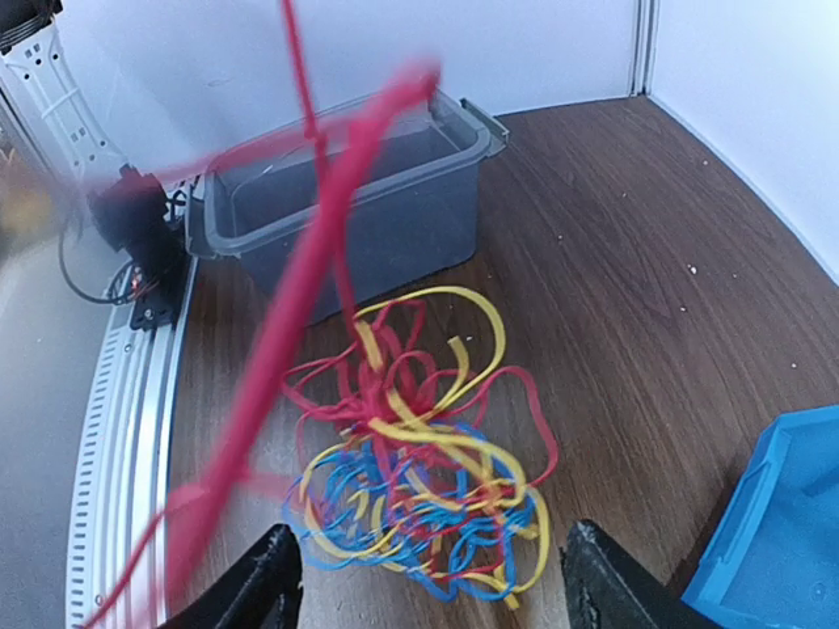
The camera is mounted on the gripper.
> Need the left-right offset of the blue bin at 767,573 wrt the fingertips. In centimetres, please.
Just about 23.9 centimetres to the right.
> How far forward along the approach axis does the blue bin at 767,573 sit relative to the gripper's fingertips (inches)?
Roughly 2.3 inches ahead of the tips.
